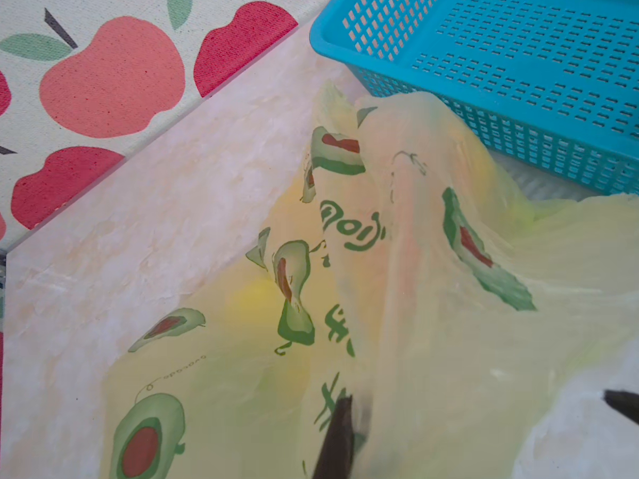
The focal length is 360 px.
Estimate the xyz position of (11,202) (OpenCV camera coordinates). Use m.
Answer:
(-0.450, -0.054, 0.574)

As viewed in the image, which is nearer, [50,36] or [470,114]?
[470,114]

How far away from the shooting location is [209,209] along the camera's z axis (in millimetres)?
451

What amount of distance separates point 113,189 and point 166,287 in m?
0.20

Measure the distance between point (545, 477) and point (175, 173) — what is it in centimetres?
49.1

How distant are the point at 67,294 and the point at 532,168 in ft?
1.83

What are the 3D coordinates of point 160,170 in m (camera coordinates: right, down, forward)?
(-0.217, -0.092, 0.515)

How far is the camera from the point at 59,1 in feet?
1.40

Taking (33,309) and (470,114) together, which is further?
(33,309)

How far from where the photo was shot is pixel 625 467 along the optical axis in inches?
8.59

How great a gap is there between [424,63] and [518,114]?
0.20 meters

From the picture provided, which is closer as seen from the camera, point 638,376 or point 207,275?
point 638,376

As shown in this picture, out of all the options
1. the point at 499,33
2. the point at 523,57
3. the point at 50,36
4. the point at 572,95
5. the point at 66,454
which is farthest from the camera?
the point at 50,36

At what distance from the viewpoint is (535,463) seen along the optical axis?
0.24 metres

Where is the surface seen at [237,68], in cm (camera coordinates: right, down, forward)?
(-12.6, -25.3, 56.0)

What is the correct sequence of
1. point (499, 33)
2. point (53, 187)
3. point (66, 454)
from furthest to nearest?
point (53, 187), point (66, 454), point (499, 33)

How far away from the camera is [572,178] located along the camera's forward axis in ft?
0.91

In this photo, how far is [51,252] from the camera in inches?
21.32

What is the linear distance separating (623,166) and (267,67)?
444 millimetres

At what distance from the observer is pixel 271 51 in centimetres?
51.7

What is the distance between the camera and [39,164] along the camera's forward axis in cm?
55.1

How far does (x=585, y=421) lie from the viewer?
23.4 centimetres

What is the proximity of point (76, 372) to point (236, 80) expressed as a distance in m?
0.40
